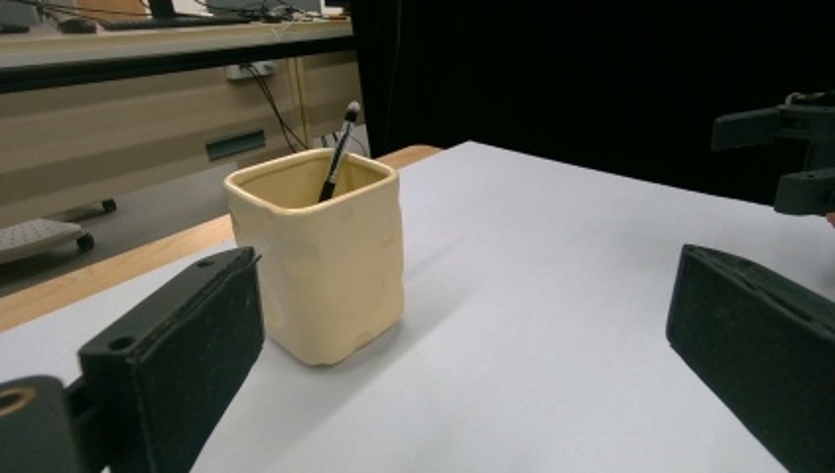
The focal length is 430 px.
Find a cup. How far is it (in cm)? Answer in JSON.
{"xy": [325, 243], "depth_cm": 21.8}
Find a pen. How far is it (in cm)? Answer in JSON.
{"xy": [351, 113], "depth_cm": 27.2}
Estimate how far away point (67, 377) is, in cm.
26.1
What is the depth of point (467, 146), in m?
0.638
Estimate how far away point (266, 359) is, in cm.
27.1
